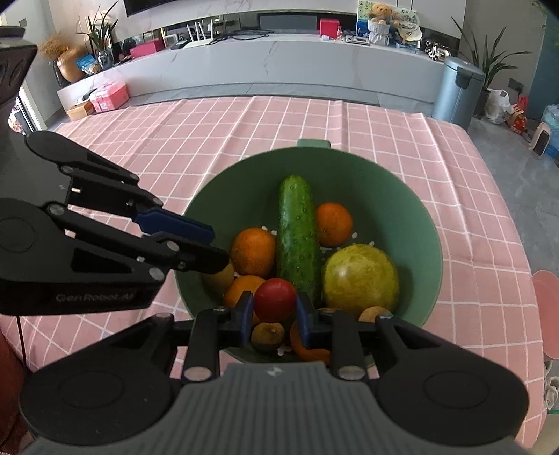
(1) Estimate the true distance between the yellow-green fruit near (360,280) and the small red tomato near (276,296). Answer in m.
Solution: 0.071 m
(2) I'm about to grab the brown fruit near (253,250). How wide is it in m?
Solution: 0.039 m
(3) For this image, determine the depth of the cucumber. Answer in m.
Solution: 0.201 m
